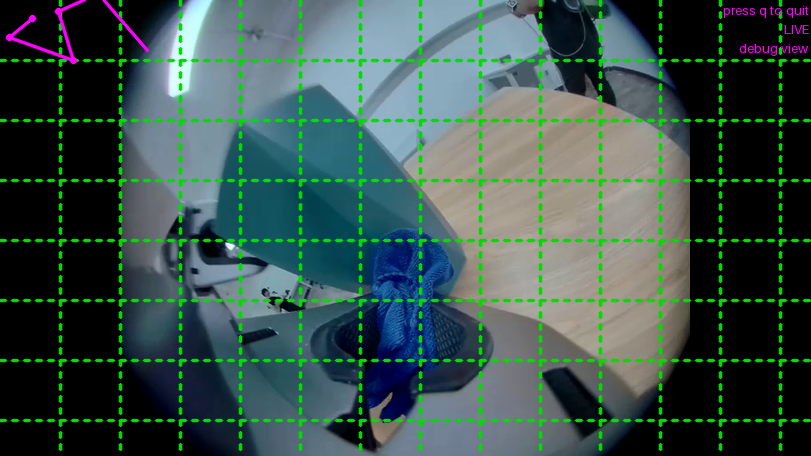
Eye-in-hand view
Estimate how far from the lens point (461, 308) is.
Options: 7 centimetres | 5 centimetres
7 centimetres
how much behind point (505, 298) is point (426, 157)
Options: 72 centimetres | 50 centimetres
50 centimetres
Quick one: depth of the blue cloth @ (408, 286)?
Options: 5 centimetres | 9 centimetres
9 centimetres
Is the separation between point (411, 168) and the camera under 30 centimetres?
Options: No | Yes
No
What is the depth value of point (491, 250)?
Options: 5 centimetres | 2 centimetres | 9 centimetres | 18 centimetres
18 centimetres
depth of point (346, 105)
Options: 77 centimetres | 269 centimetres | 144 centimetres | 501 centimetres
144 centimetres
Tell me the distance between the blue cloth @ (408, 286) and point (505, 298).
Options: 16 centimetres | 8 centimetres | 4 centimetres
16 centimetres
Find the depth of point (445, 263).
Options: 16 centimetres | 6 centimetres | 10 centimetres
10 centimetres
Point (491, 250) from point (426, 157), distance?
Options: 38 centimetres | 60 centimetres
60 centimetres
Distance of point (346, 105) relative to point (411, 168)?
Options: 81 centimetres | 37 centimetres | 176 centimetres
176 centimetres
